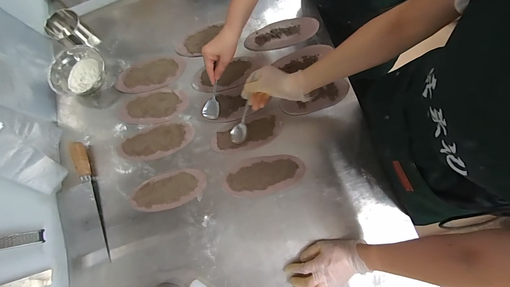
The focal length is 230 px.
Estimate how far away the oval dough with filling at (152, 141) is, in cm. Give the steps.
Opposite edges: (122, 156), (192, 127)
Physical size ~ 19.9 cm
Size in the image = sqrt((192 - 122)**2 + (156 - 127)**2) = 76 px
Distance = focal length * physical size / size in the image = 230 * 19.9 / 76 = 60.2 cm
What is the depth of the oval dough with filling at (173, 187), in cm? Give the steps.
Opposite edges: (130, 201), (206, 178)
Physical size ~ 19.7 cm
Size in the image = sqrt((206 - 130)**2 + (201 - 178)**2) = 79 px
Distance = focal length * physical size / size in the image = 230 * 19.7 / 79 = 57.4 cm
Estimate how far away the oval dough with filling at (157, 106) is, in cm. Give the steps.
Opposite edges: (118, 116), (187, 98)
Physical size ~ 19.4 cm
Size in the image = sqrt((187 - 118)**2 + (116 - 98)**2) = 71 px
Distance = focal length * physical size / size in the image = 230 * 19.4 / 71 = 62.8 cm
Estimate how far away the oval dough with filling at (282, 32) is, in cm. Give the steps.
Opposite edges: (243, 45), (319, 23)
Physical size ~ 22.7 cm
Size in the image = sqrt((319 - 243)**2 + (45 - 23)**2) = 79 px
Distance = focal length * physical size / size in the image = 230 * 22.7 / 79 = 66.1 cm
